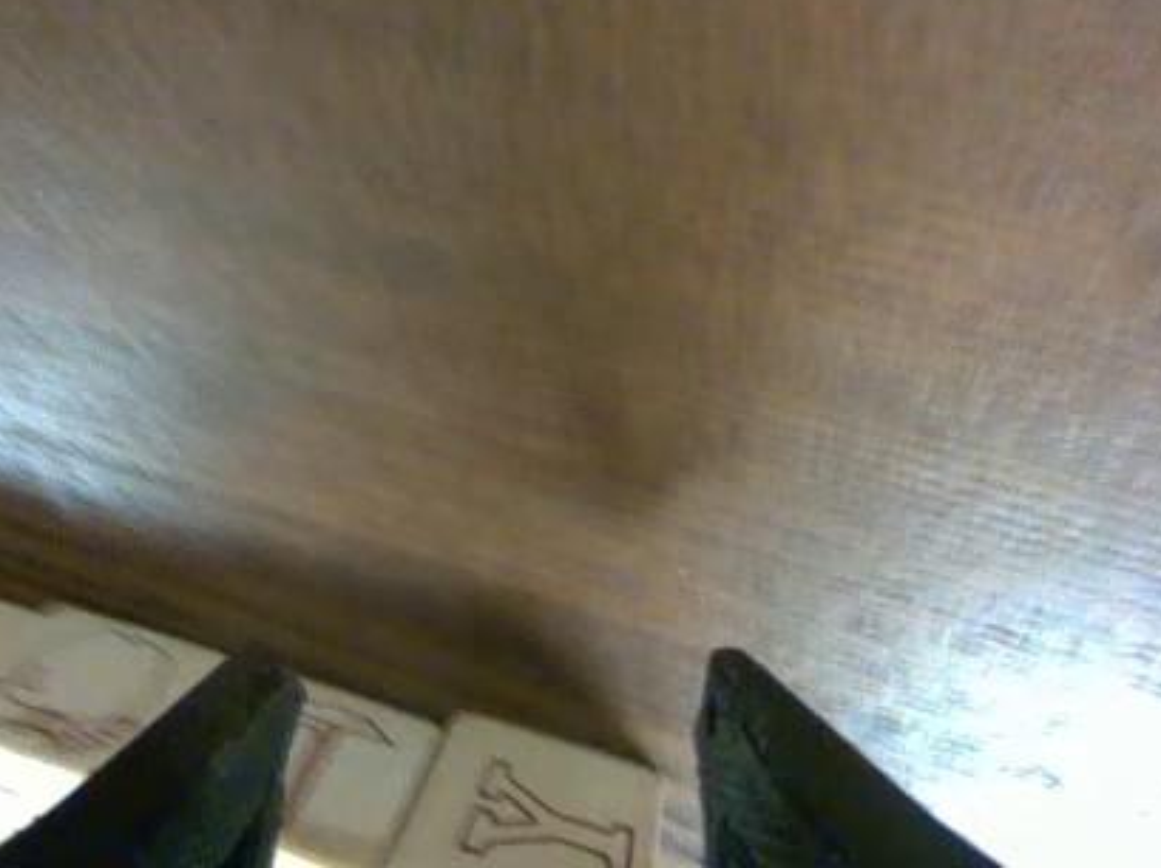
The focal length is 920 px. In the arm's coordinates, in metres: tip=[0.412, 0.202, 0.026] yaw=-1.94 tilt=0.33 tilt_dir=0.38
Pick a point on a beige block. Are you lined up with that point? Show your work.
Beige block: at (532, 801)
Spot straight below the gripper: (537, 575)
Gap right in the image: about 0.002 m
Gap up in the image: about -0.026 m
Image right, in the arm's axes = (cos(yaw), sin(yaw)) = (cos(-1.94), sin(-1.94)) = (-0.361, -0.933)
Image up, in the arm's axes = (-sin(yaw), cos(yaw)) = (0.933, -0.361)
Move = gap right * image right + gap up * image up = 0.002 * (-0.361, -0.933) + (-0.026) * (0.933, -0.361) = (-0.025, 0.008) m
New position = tip + move = (0.412, 0.202) + (-0.025, 0.008) = (0.387, 0.210) m
Length of the move = sqrt((-0.025)^2 + 0.008^2) = 0.026 m
Lined up (within 0.02 m)? 0.026 >= 0.02, so no
